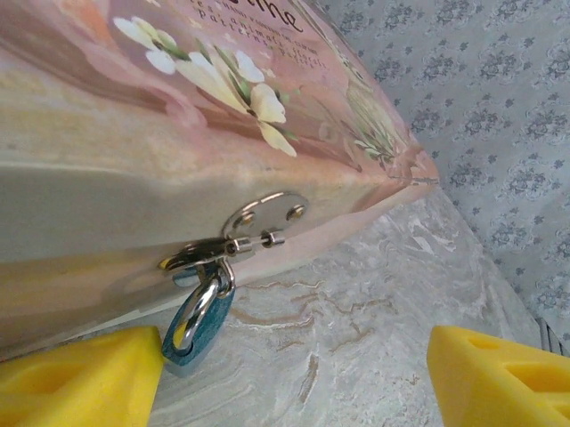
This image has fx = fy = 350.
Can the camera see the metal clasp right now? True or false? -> True.
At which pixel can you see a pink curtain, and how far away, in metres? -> I can't tell, because I don't see any pink curtain.
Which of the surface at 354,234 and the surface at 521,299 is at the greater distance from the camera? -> The surface at 521,299.
